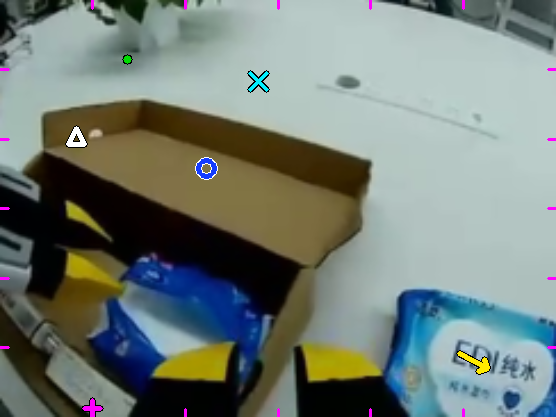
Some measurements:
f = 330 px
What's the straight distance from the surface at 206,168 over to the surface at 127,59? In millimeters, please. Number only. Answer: 499
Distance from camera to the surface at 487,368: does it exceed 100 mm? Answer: Yep
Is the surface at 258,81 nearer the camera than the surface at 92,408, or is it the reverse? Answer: surface at 92,408
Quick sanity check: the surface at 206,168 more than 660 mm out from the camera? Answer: Nope
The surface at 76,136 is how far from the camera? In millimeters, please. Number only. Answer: 316
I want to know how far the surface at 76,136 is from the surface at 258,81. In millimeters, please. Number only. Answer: 299
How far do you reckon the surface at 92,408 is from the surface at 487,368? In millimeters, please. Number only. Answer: 260
